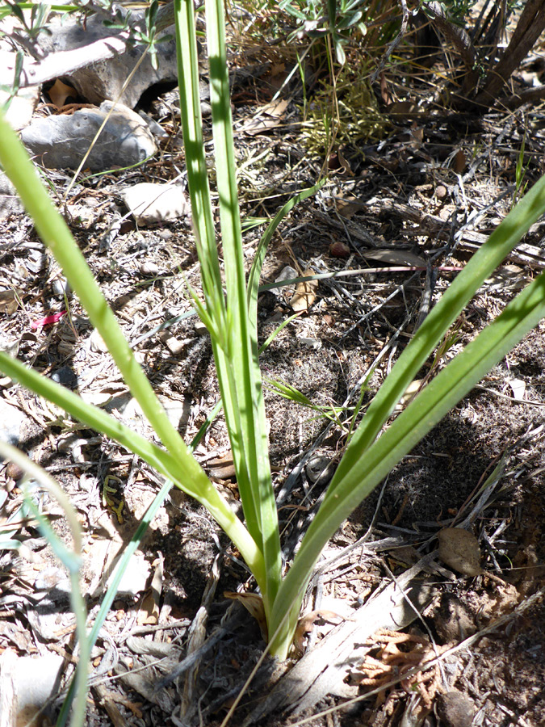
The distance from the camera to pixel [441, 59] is sixty-eight centimetres.
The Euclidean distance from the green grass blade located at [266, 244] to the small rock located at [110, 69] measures thirty-five centimetres.
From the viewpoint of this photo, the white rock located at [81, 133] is sixty centimetres away.
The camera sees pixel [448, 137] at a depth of sixty-four centimetres.
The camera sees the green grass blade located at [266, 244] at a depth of forty-one centimetres.
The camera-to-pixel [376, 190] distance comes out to sixty-one centimetres.
